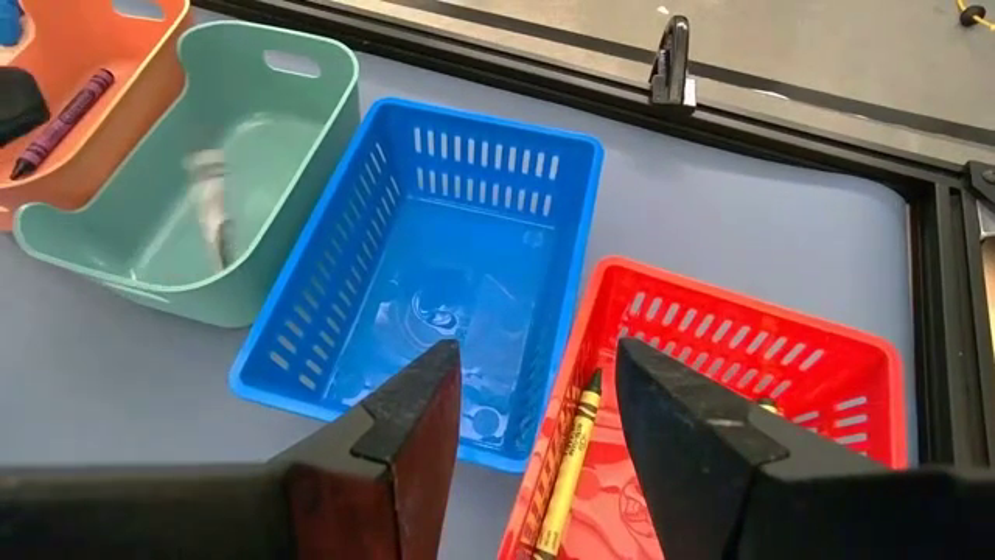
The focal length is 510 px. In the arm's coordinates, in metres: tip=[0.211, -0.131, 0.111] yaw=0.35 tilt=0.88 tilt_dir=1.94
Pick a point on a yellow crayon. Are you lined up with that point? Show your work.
Yellow crayon: pixel (557, 511)
Spot straight below the gripper: (534, 433)
Offset right in the picture: about 0.010 m
Offset up in the picture: about -0.020 m
Picture right, in the arm's axes = (cos(yaw), sin(yaw)) = (cos(0.35), sin(0.35)) = (0.939, 0.343)
Picture up, in the arm's axes = (-sin(yaw), cos(yaw)) = (-0.343, 0.939)
Move = offset right * picture right + offset up * picture up = 0.010 * (0.939, 0.343) + (-0.020) * (-0.343, 0.939) = (0.016, -0.015) m
Target = tip + move = (0.211, -0.131) + (0.016, -0.015) = (0.227, -0.146) m
Length of the move = sqrt(0.016^2 + (-0.015)^2) = 0.022 m
Lined up (within 0.02 m)? 0.022 >= 0.02, so no
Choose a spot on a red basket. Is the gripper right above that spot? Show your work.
Red basket: pixel (779, 355)
Spot straight below the gripper: (534, 433)
Offset right in the picture: about 0.100 m
Offset up in the picture: about 0.035 m
Picture right, in the arm's axes = (cos(yaw), sin(yaw)) = (cos(0.35), sin(0.35)) = (0.939, 0.343)
Picture up, in the arm's axes = (-sin(yaw), cos(yaw)) = (-0.343, 0.939)
Move = offset right * picture right + offset up * picture up = 0.100 * (0.939, 0.343) + 0.035 * (-0.343, 0.939) = (0.082, 0.067) m
Target = tip + move = (0.211, -0.131) + (0.082, 0.067) = (0.293, -0.064) m
Length of the move = sqrt(0.082^2 + 0.067^2) = 0.106 m
Lined up (within 0.02 m)? 0.106 >= 0.02, so no
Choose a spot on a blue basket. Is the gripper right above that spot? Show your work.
Blue basket: pixel (437, 255)
Spot straight below the gripper: (534, 433)
Offset right in the picture: about -0.045 m
Offset up in the picture: about 0.104 m
Picture right, in the arm's axes = (cos(yaw), sin(yaw)) = (cos(0.35), sin(0.35)) = (0.939, 0.343)
Picture up, in the arm's axes = (-sin(yaw), cos(yaw)) = (-0.343, 0.939)
Move = offset right * picture right + offset up * picture up = -0.045 * (0.939, 0.343) + 0.104 * (-0.343, 0.939) = (-0.078, 0.082) m
Target = tip + move = (0.211, -0.131) + (-0.078, 0.082) = (0.133, -0.049) m
Length of the move = sqrt((-0.078)^2 + 0.082^2) = 0.113 m
Lined up (within 0.02 m)? 0.113 >= 0.02, so no
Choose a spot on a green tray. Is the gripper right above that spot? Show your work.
Green tray: pixel (268, 111)
Spot straight below the gripper: (534, 433)
Offset right in the picture: about -0.151 m
Offset up in the picture: about 0.199 m
Picture right, in the arm's axes = (cos(yaw), sin(yaw)) = (cos(0.35), sin(0.35)) = (0.939, 0.343)
Picture up, in the arm's axes = (-sin(yaw), cos(yaw)) = (-0.343, 0.939)
Move = offset right * picture right + offset up * picture up = -0.151 * (0.939, 0.343) + 0.199 * (-0.343, 0.939) = (-0.210, 0.135) m
Target = tip + move = (0.211, -0.131) + (-0.210, 0.135) = (0.001, 0.004) m
Length of the move = sqrt((-0.210)^2 + 0.135^2) = 0.250 m
Lined up (within 0.02 m)? 0.250 >= 0.02, so no
